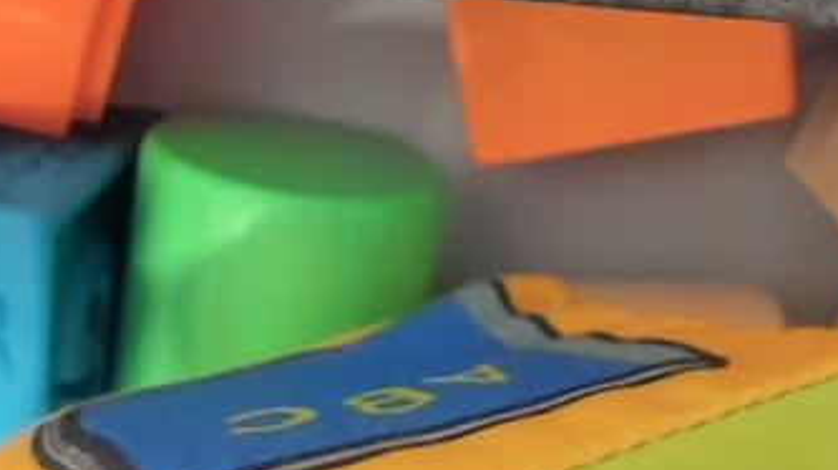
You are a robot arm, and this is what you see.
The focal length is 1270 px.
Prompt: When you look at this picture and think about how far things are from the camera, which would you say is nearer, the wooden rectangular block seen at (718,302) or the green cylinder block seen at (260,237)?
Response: green cylinder block

